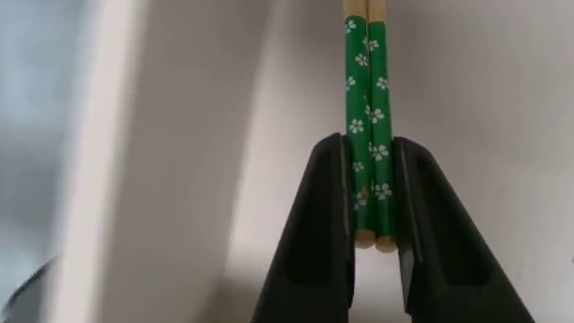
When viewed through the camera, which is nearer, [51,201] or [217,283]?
[217,283]

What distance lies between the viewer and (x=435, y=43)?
0.252 meters

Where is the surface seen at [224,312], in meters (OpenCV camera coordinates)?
(-0.040, 0.100, 0.295)

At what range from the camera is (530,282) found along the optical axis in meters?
0.245

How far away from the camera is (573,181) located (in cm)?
23.6

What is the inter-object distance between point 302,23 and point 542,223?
0.187 meters

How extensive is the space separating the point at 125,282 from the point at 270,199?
107 mm

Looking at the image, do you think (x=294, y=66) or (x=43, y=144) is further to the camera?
(x=43, y=144)

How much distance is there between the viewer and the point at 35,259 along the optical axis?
795 millimetres

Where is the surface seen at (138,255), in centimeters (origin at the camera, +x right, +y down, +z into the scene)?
(-6.5, 4.2, 20.4)

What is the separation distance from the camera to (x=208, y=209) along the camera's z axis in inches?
10.21

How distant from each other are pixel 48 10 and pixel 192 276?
2.176ft

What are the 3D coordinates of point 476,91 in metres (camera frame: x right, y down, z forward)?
(0.112, -0.041, 0.247)

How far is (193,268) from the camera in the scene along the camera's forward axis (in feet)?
0.836

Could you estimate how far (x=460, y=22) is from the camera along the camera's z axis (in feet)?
0.813

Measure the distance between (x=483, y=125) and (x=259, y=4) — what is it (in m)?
0.152

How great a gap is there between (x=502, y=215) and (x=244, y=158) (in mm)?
160

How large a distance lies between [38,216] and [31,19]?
0.322 m

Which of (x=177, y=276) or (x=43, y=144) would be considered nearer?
(x=177, y=276)

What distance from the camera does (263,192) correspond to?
0.926ft

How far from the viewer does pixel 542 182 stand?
240mm
